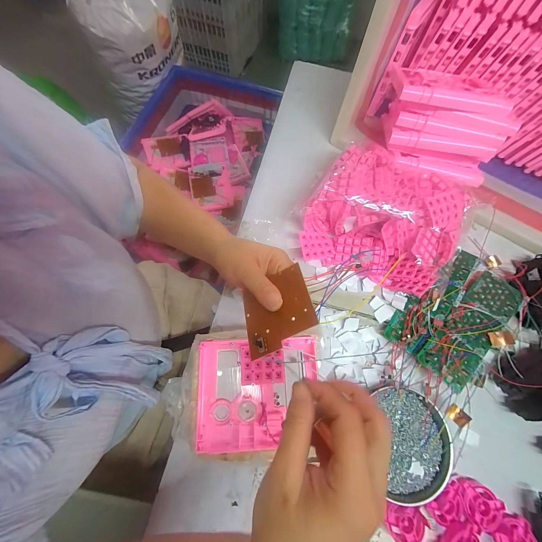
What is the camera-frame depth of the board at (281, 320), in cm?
21.7
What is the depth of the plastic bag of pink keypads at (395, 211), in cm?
38.3
